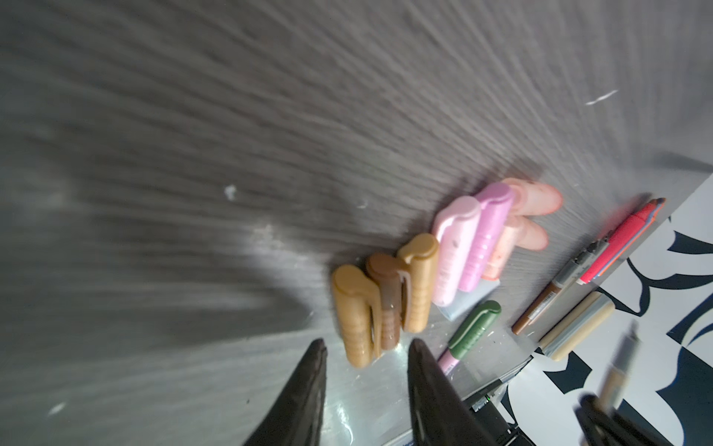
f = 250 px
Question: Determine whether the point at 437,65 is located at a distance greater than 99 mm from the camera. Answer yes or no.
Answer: no

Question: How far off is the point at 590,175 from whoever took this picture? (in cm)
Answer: 16.5

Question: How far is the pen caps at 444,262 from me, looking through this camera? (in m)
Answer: 0.107

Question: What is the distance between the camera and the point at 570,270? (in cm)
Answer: 27.3

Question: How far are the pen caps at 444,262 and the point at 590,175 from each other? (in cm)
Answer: 13.5

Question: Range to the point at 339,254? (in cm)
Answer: 8.7

